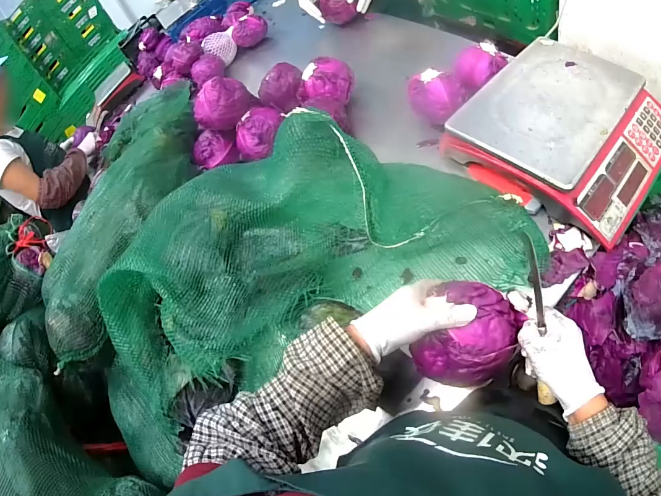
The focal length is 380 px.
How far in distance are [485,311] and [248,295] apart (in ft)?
0.989

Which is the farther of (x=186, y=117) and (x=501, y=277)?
(x=186, y=117)

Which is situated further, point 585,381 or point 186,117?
point 186,117

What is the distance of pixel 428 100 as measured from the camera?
23.88 inches

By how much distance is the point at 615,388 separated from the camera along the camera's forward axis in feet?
1.307

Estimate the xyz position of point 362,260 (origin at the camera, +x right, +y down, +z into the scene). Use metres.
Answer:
(0.050, 0.020, 0.600)

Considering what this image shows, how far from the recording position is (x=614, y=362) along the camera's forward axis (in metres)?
0.442

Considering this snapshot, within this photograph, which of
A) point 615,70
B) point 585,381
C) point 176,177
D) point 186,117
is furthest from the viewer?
point 186,117

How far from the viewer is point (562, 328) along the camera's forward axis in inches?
13.10

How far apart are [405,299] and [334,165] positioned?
0.215m

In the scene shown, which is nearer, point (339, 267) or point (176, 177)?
point (339, 267)

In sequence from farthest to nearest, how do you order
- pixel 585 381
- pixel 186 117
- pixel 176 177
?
pixel 186 117 → pixel 176 177 → pixel 585 381

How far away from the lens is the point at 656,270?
1.310 ft

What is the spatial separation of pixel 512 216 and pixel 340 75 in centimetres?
47.9

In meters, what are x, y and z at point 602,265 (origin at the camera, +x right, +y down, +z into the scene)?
(0.385, 0.028, 0.441)

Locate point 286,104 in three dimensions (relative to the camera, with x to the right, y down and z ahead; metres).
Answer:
(-0.113, -0.313, 0.809)

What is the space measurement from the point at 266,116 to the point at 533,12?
0.996m

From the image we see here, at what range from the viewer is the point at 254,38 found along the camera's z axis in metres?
1.110

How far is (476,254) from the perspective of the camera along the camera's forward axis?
524mm

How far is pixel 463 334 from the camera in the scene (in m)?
0.367

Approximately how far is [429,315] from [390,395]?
0.196m

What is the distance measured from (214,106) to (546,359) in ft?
2.372

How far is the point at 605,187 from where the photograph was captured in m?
0.420
